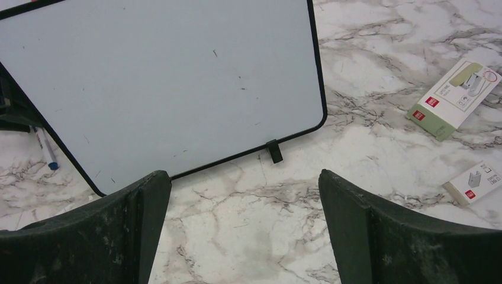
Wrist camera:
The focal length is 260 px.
(1) Which is closer to your fingertips, the whiteboard at pixel <164, 83> or the marker at pixel <44, 144>? Return JSON.
Solution: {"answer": "whiteboard"}
